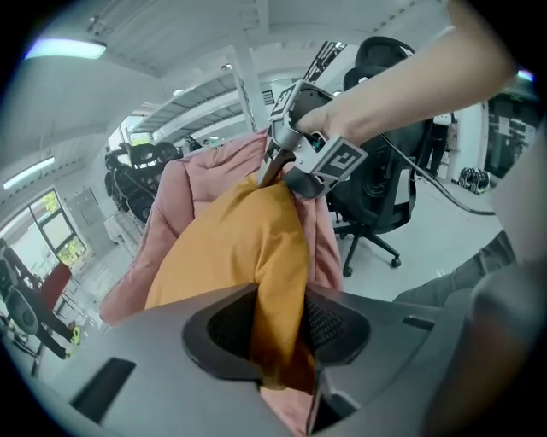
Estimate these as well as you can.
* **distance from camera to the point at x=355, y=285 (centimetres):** 70
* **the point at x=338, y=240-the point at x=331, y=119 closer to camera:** point at x=331, y=119
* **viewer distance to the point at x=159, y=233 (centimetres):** 40
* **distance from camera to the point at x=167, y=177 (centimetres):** 46
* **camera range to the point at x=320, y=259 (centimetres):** 21
